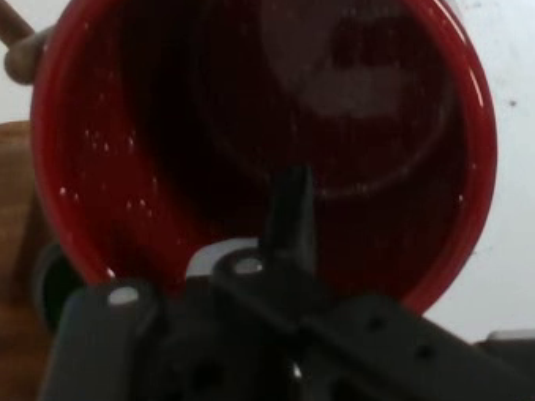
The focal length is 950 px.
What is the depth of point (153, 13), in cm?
23.0
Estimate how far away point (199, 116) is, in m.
0.249
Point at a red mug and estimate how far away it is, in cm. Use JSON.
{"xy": [253, 43], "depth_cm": 24.6}
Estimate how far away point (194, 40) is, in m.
0.245
